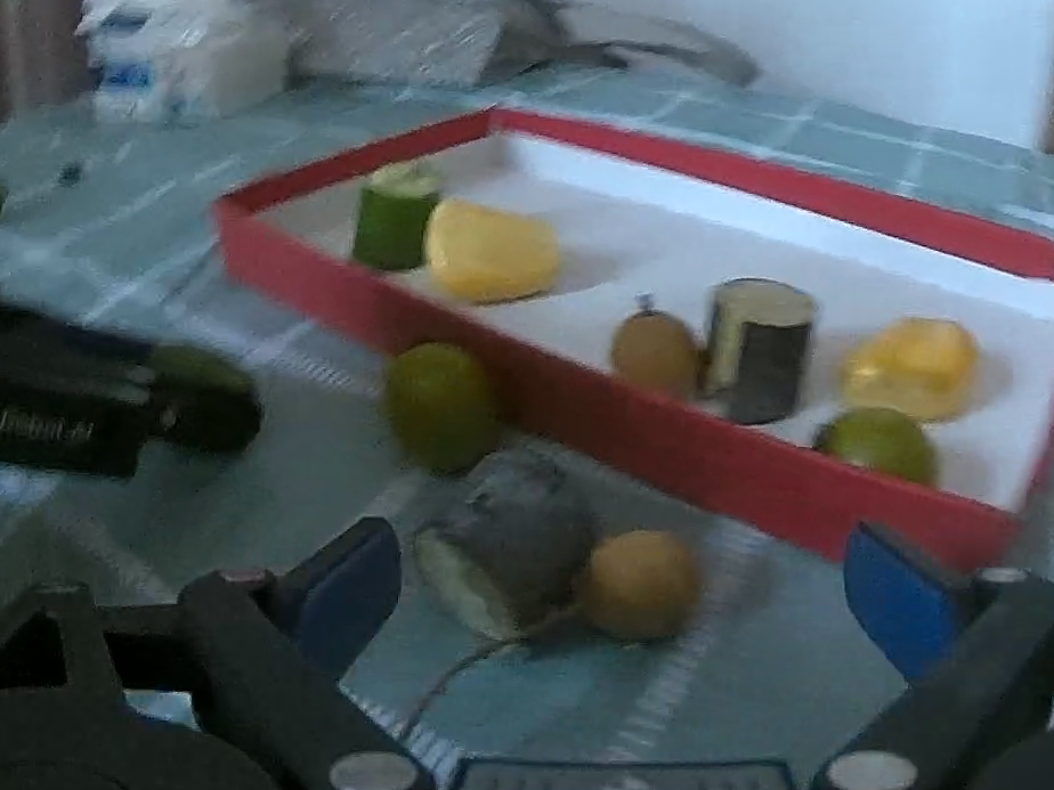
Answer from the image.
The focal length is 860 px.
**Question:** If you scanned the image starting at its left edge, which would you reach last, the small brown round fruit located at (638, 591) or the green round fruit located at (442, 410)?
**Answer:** the small brown round fruit

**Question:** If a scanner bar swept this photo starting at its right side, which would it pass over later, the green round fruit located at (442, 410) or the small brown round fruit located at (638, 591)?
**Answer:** the green round fruit

